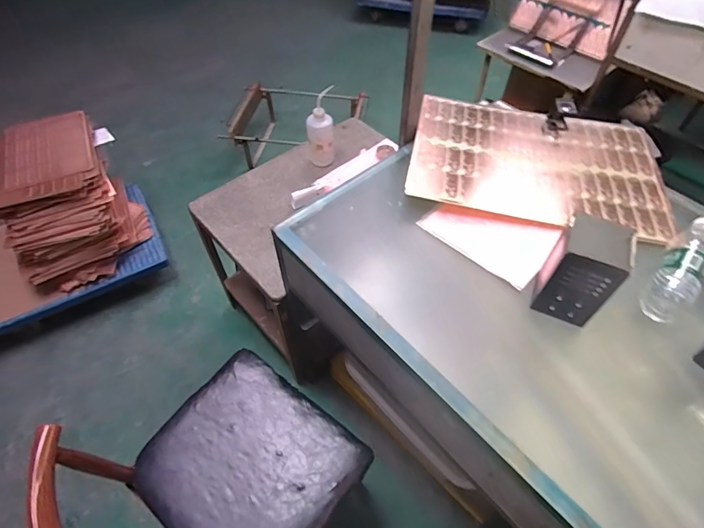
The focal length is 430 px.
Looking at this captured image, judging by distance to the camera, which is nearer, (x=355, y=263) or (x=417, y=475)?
(x=355, y=263)

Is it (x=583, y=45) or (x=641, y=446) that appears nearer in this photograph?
(x=641, y=446)

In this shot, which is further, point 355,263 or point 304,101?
point 304,101

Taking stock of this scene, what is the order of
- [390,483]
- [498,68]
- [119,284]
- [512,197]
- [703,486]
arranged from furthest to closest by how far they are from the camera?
[498,68] > [119,284] > [390,483] > [512,197] > [703,486]

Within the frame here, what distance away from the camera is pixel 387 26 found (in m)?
2.514

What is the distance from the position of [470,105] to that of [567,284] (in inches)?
21.94

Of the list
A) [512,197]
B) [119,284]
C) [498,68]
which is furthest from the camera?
[498,68]

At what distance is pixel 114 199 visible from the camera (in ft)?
4.288

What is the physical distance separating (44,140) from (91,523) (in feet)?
3.608

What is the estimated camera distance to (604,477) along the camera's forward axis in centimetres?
68.1

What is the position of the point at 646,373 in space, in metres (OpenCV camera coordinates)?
(0.461, 0.172, 0.666)

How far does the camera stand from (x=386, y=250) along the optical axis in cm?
81.3

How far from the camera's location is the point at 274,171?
116.2cm

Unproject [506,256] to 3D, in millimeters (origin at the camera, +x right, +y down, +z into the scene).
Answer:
(267, -13, 734)

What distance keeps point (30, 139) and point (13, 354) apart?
712 mm

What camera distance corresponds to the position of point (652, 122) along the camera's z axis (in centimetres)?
180.0

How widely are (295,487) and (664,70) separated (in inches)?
60.92

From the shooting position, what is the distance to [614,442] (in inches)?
27.02

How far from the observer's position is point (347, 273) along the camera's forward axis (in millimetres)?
837

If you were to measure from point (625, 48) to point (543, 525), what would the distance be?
142.1cm

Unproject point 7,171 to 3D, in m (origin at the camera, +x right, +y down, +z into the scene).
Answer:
(-1.050, -0.283, 1.294)

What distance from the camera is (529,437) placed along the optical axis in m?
0.753

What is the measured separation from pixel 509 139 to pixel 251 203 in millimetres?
668
